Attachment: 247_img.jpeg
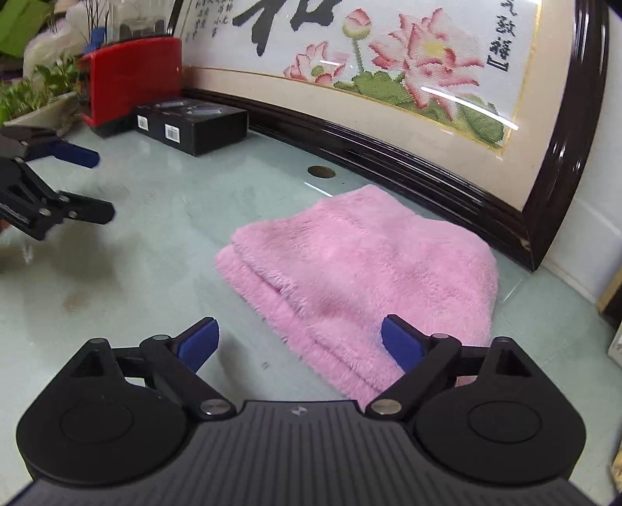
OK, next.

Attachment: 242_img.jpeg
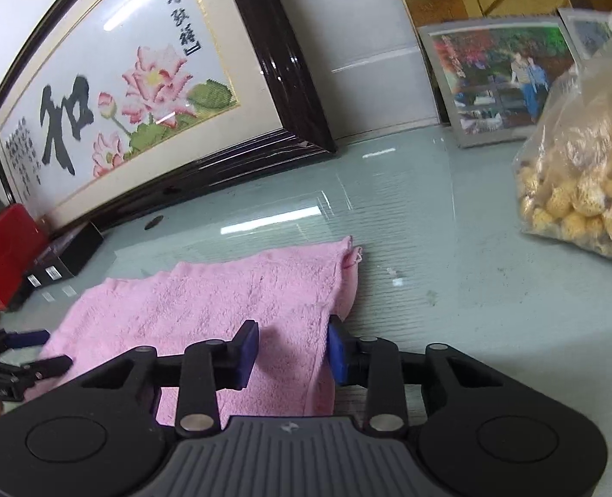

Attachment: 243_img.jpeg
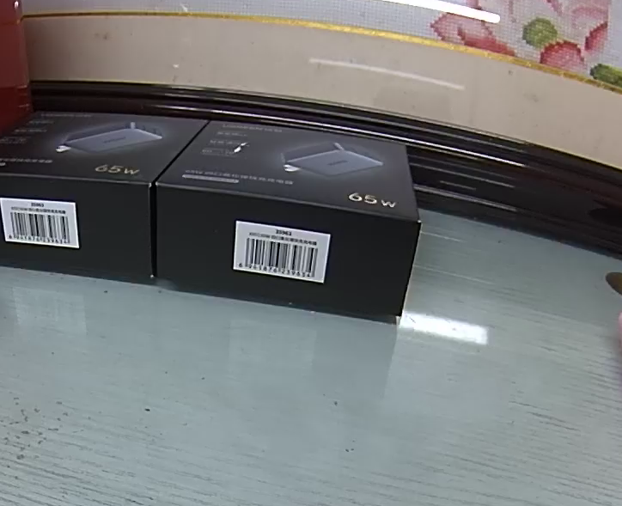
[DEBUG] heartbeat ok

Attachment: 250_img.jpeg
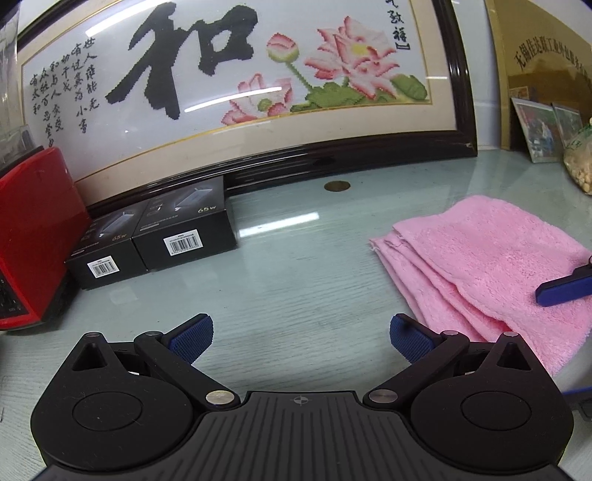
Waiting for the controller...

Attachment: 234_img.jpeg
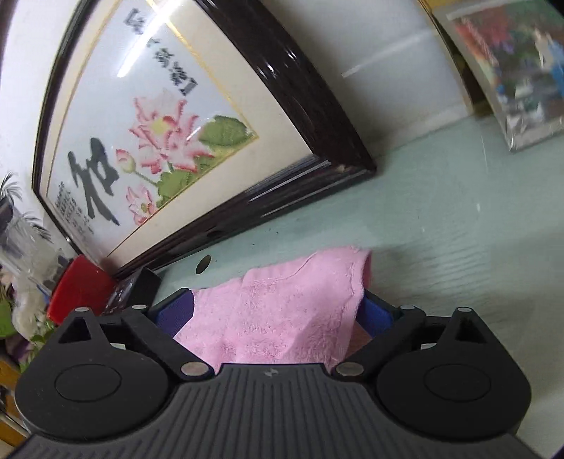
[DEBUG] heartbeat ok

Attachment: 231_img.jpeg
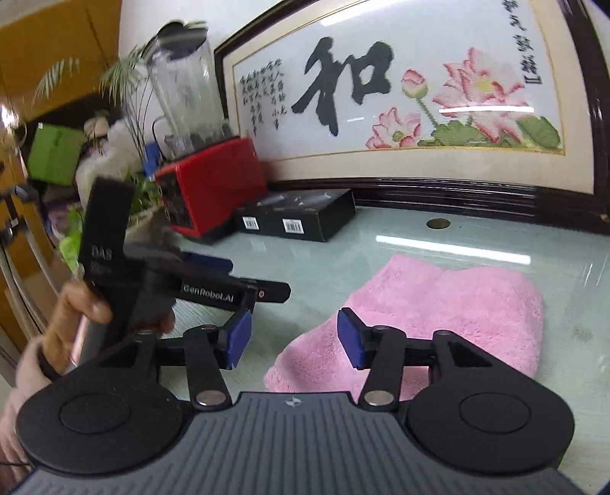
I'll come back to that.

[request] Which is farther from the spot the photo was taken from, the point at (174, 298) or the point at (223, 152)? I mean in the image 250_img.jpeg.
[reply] point at (223, 152)
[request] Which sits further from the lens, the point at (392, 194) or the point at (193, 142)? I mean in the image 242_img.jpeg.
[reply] point at (193, 142)
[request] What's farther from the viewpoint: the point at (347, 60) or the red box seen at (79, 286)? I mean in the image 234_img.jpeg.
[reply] red box seen at (79, 286)
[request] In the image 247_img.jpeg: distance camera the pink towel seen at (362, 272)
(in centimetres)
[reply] 17.8
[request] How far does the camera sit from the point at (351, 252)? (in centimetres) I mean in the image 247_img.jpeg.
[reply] 19.0
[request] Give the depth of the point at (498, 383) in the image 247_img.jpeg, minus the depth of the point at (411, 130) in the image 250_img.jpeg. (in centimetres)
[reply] -31.9
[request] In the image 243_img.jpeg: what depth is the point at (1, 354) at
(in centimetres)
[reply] 21.1
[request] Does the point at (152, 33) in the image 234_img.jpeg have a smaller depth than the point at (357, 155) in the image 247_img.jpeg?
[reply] yes
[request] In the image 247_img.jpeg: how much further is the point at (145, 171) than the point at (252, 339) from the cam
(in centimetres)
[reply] 14.2
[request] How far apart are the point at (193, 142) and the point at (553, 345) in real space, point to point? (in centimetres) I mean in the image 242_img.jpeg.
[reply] 43.1
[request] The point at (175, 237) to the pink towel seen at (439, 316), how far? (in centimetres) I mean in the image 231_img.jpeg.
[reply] 60.5
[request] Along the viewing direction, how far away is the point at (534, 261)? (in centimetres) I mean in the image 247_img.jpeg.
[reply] 23.8
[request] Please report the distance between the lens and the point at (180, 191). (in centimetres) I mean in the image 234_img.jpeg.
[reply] 36.4
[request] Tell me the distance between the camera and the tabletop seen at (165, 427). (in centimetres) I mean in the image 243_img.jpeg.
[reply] 18.9
